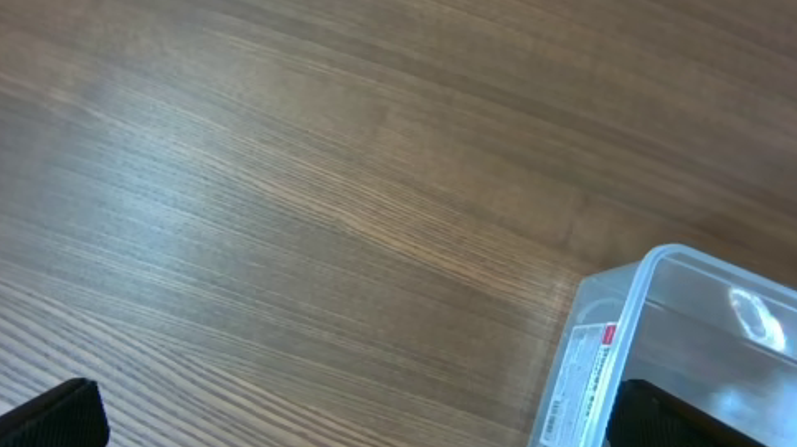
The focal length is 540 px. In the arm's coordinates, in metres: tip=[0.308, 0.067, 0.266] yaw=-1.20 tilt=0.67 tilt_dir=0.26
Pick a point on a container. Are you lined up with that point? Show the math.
Container: at (682, 322)
Going straight down, the gripper lands at: (324, 350)
Error right in the image ≈ 0.267 m
Error up in the image ≈ 0.022 m
Image right, in the arm's axes = (cos(yaw), sin(yaw)) = (cos(-1.20), sin(-1.20)) = (0.362, -0.932)
Image up, in the arm's axes = (-sin(yaw), cos(yaw)) = (0.932, 0.362)
Move = error right × image right + error up × image up = 0.267 × (0.362, -0.932) + 0.022 × (0.932, 0.362) = (0.117, -0.241) m
Target = tip + move = (0.308, 0.067) + (0.117, -0.241) = (0.425, -0.174) m
Distance to move = √(0.117² + (-0.241)²) = 0.268 m
Lined up (within 0.02 m)? 0.268 ≥ 0.02, so no
